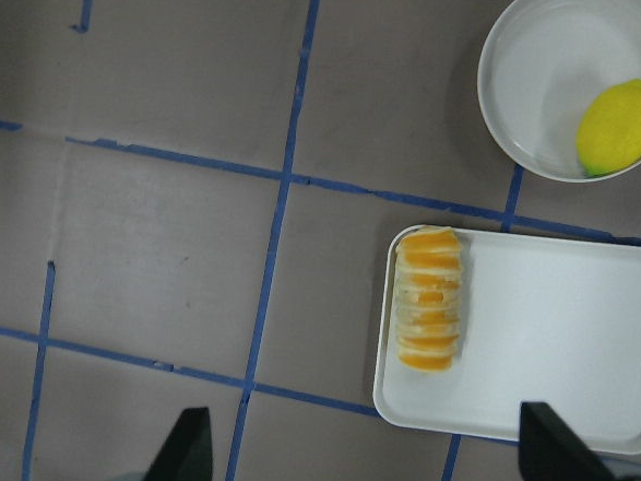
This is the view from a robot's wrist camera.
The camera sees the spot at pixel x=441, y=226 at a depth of 0.518 m.
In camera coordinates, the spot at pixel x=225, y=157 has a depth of 0.545 m.
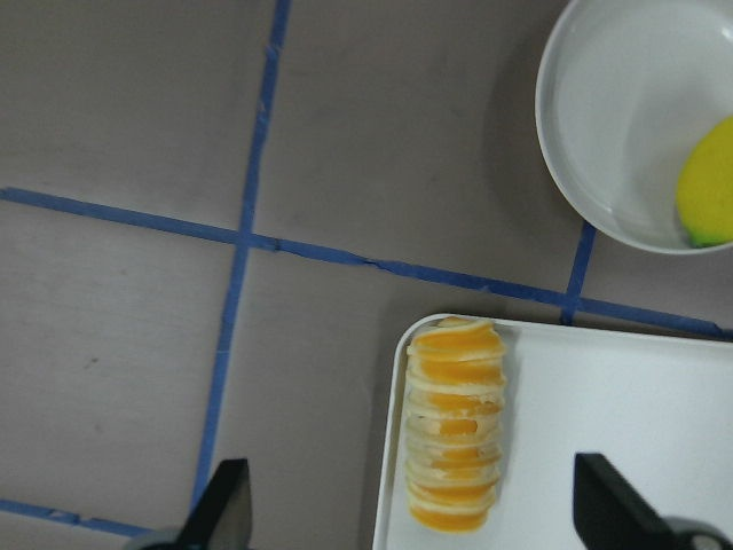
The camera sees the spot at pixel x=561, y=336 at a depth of 0.377 m.
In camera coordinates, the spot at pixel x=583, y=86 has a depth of 0.349 m.
